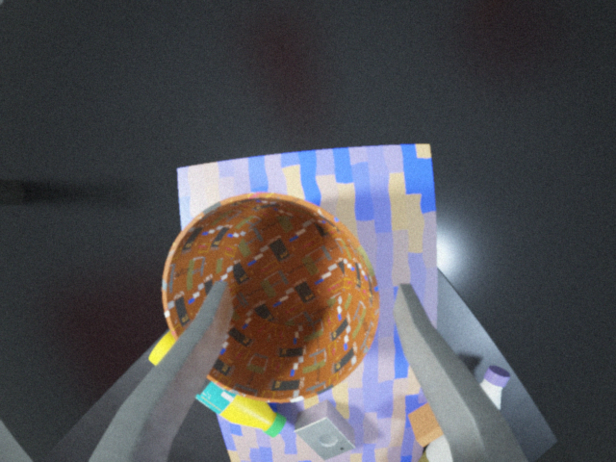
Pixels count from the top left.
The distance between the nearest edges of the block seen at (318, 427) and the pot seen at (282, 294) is 9.0 cm.
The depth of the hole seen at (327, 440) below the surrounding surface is 0.4 cm.
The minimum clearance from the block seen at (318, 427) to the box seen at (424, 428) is 7.0 cm.
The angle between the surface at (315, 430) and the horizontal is 1°.
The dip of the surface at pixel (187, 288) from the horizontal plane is 87°.
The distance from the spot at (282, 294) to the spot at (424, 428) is 22.7 cm.
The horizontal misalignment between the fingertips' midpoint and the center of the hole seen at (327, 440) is 21.8 cm.
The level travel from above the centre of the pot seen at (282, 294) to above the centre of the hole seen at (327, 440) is 19.9 cm.
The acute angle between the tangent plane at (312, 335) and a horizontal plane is 77°.
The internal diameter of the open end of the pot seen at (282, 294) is 14.7 cm.
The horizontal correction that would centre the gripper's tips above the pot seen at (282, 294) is 4.3 cm.
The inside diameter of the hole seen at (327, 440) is 2.2 cm.
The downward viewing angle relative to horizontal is 84°.
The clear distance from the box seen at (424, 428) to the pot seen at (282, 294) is 16.2 cm.
